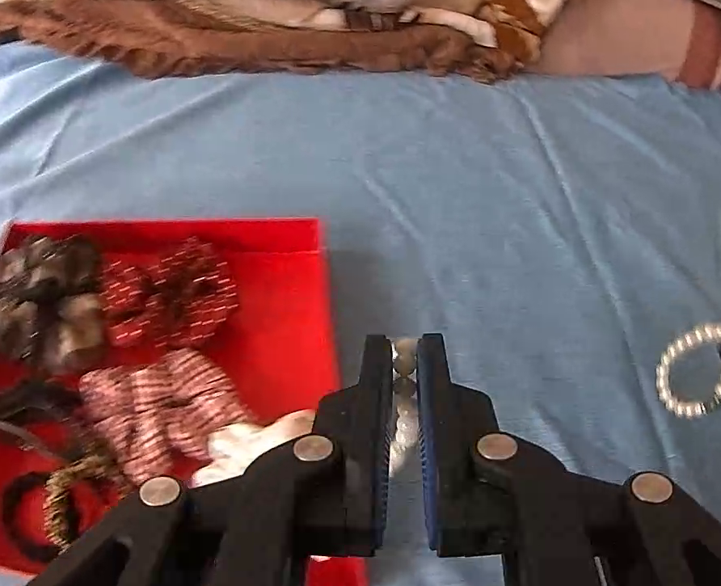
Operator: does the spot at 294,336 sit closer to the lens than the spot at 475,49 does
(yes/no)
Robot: yes
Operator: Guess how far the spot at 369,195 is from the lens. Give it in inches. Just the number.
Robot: 15.9
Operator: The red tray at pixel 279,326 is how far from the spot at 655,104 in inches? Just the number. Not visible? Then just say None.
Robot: 21.9
